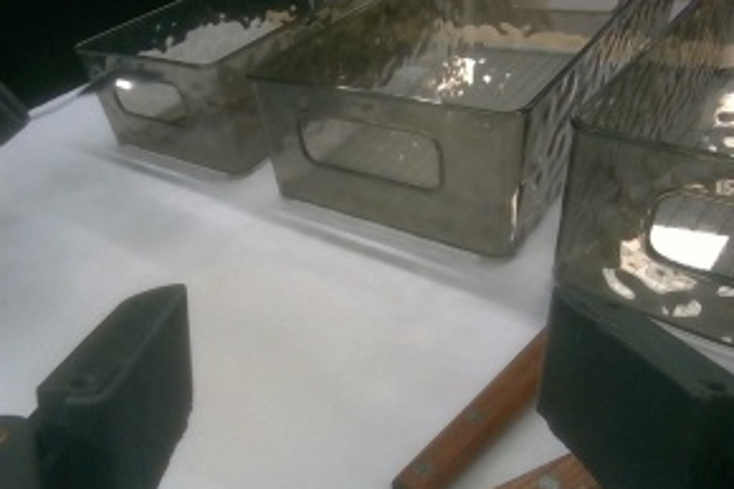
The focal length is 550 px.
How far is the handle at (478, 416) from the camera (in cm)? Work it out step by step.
Real size ≈ 1.3 cm
Edge pixels: (467, 406), (496, 434)
Size in the image = √((496 − 467)² + (434 − 406)²) = 40 px
Distance = focal length × real size ÷ size in the image = 550 × 1.3 ÷ 40 = 17.9 cm
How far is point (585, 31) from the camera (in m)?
0.415
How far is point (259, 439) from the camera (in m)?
0.214
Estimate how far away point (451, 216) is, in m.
0.263
